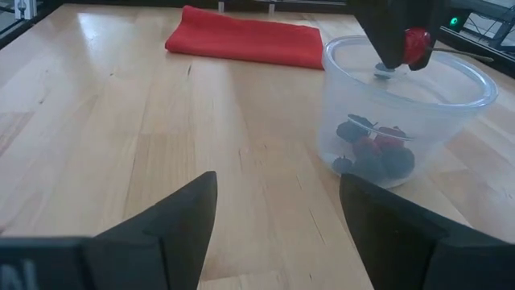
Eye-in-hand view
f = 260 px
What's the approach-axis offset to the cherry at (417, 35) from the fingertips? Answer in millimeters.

88 mm

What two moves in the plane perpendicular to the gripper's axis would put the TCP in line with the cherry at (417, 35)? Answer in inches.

3.7 in right / 2.5 in up

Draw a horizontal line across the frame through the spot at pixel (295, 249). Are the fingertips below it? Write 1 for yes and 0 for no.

0

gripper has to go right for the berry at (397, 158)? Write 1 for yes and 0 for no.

1

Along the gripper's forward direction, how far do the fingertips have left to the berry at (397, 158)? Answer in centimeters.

7.3 cm

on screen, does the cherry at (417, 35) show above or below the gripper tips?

above

